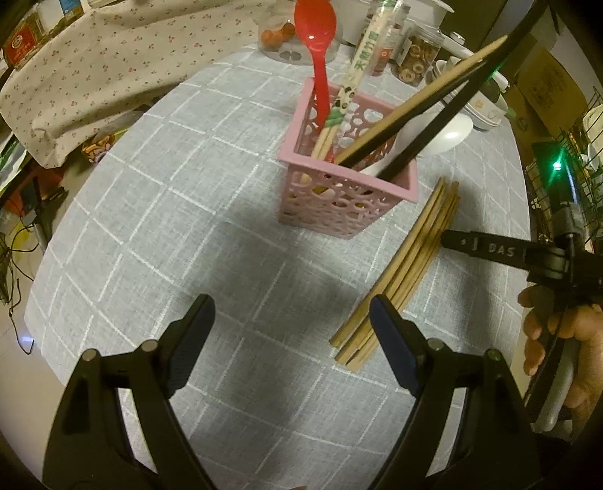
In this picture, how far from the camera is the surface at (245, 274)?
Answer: 200 mm.
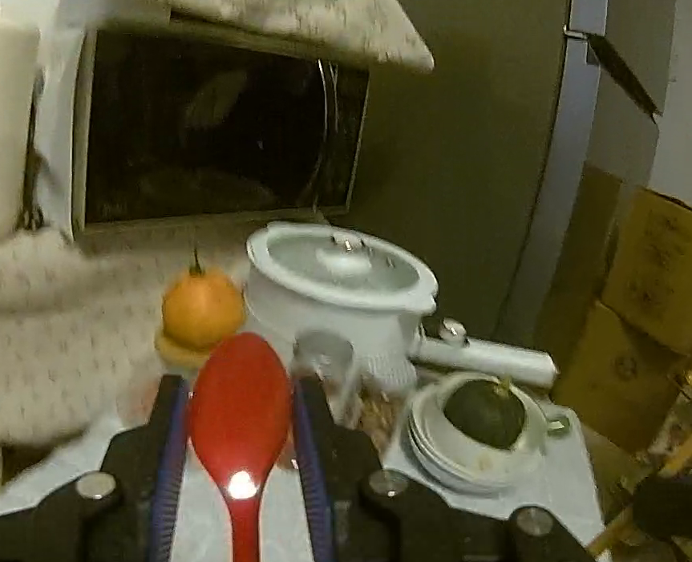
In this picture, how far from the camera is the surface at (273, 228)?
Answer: 702 mm.
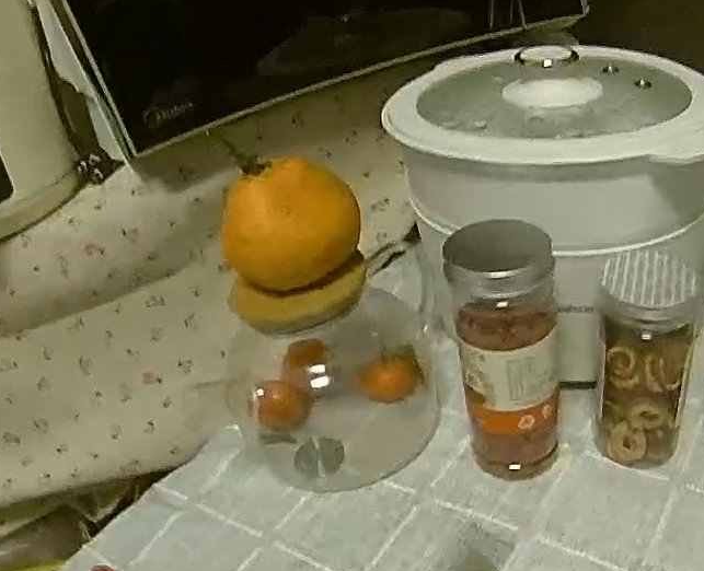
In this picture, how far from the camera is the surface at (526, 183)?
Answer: 382 mm.
